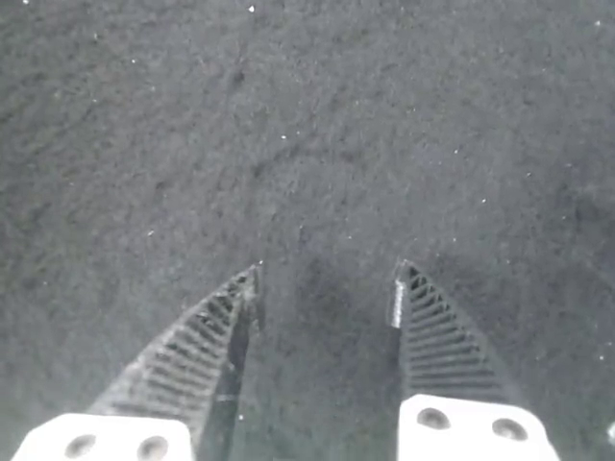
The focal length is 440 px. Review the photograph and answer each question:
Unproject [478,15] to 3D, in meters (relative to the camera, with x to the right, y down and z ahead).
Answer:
(0.061, -0.072, 0.151)

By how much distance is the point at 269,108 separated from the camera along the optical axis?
5.78 inches

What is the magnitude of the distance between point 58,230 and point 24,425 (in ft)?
0.208

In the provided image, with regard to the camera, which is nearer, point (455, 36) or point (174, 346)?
point (174, 346)

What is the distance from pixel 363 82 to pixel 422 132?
2.6cm

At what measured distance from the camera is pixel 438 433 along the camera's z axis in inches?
2.88

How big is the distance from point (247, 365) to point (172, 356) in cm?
5.2

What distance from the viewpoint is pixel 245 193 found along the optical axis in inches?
5.71

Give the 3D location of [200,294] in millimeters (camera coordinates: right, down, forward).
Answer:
(-33, 23, 143)

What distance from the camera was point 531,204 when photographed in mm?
149

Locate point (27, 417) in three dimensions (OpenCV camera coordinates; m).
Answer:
(-0.088, 0.062, 0.139)

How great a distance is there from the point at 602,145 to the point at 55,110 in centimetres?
18.5

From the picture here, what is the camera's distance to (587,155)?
0.494 feet

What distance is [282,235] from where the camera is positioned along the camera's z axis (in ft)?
0.474

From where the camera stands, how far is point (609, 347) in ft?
0.482

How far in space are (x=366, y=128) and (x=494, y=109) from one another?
0.044 metres

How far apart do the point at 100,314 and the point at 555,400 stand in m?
0.152

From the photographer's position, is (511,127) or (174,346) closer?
(174,346)

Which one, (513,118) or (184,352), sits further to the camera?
(513,118)

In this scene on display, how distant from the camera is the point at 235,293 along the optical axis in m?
0.116

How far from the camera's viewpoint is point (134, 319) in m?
0.142
